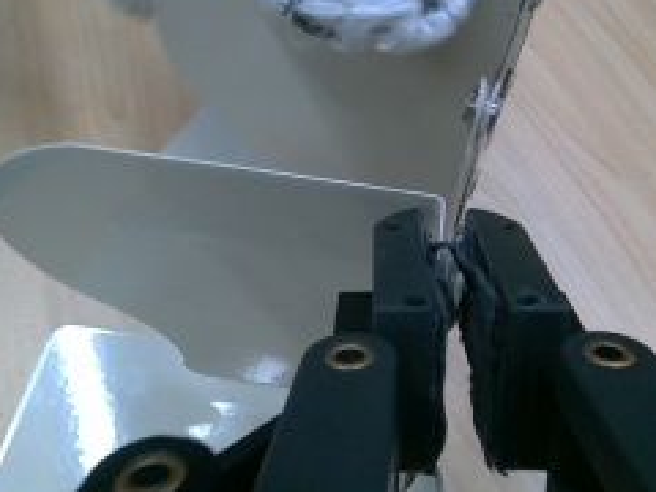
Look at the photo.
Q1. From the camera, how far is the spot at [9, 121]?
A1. It's roughly 306 millimeters from the lens.

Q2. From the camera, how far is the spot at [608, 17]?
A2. It's roughly 345 millimeters from the lens.

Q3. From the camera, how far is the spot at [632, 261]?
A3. It's roughly 266 millimeters from the lens.

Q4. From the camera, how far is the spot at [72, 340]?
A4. It's roughly 253 millimeters from the lens.

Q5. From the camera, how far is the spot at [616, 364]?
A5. It's roughly 66 millimeters from the lens.

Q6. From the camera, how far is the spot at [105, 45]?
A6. It's roughly 331 millimeters from the lens.

